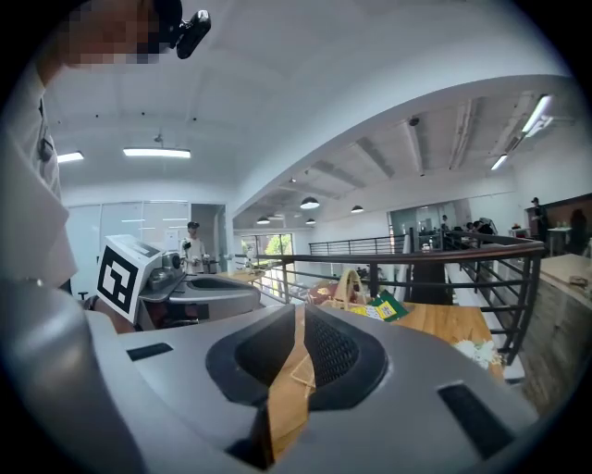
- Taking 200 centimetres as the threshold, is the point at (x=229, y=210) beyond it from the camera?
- Yes
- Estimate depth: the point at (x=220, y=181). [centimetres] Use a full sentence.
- Measured from the camera, the point at (x=220, y=181) is 317.3 centimetres away.
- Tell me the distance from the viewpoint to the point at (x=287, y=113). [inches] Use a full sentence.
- The distance from the camera to the point at (x=287, y=113) is 68.7 inches.
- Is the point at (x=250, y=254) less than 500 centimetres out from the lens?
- Yes
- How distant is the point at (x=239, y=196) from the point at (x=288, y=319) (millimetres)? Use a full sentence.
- The 3D distance between the point at (x=288, y=319) and the point at (x=239, y=196) comes to 3484 millimetres.
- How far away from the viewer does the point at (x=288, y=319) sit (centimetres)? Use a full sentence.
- The point at (x=288, y=319) has a depth from the camera of 9.3 centimetres.
